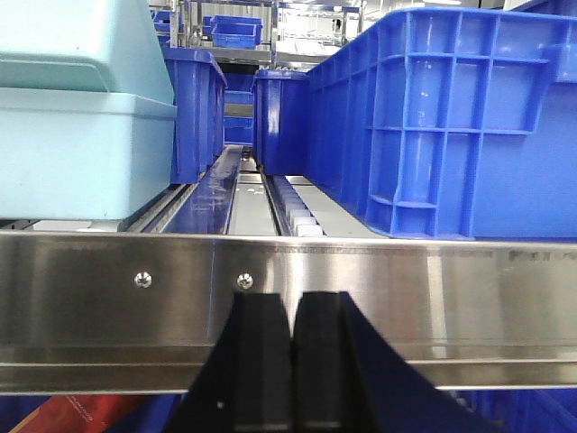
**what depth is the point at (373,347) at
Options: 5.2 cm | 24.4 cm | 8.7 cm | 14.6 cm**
8.7 cm

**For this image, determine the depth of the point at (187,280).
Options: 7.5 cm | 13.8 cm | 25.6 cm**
25.6 cm

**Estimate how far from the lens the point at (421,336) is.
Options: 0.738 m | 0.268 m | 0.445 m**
0.268 m

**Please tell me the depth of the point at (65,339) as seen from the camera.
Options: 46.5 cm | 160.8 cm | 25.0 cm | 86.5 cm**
25.0 cm

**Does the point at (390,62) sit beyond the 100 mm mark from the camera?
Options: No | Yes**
Yes

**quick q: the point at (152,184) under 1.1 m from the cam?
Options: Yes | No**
Yes

